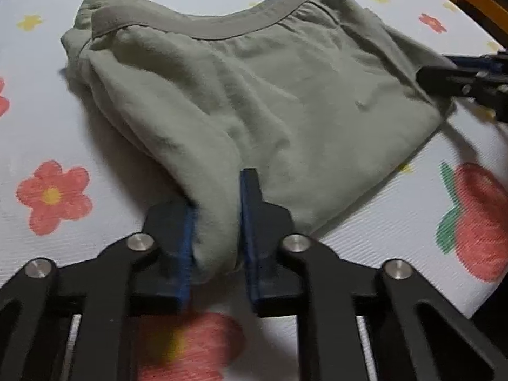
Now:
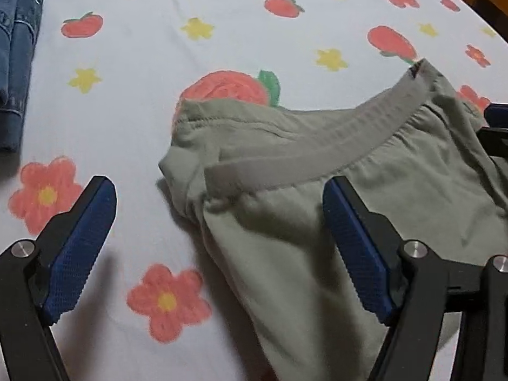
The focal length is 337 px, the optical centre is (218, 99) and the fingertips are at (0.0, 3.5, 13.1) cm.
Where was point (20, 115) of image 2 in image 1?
out of view
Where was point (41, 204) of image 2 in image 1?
out of view
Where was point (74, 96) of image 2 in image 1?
[18, 33]
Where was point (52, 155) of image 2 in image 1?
out of view
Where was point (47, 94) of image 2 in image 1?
out of view
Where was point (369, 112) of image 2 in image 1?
[253, 8]
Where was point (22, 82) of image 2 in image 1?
out of view
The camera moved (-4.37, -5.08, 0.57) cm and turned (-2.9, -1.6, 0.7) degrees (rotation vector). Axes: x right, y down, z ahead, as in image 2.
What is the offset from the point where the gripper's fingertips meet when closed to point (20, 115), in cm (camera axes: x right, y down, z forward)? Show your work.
Match in image 1: out of view, so can't triangulate
Depth ≈ 16.2 cm
Right of the camera ≈ -10.9 cm
Down from the camera ≈ 0.9 cm
From the fingertips = (right, down, depth) − fingertips = (-10.9, 0.9, 16.2) − (0.0, 3.5, 13.1) = (-10.9, -2.6, 3.1) cm
Would closing now pinch that exact spot? no
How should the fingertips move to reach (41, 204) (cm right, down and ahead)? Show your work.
Match in image 1: out of view, so can't triangulate
Depth ≈ 14.4 cm
Right of the camera ≈ -8.7 cm
Down from the camera ≈ 5.2 cm
From the fingertips = (right, down, depth) − fingertips = (-8.7, 5.2, 14.4) − (0.0, 3.5, 13.1) = (-8.7, 1.7, 1.3) cm
Would closing now pinch that exact spot? no
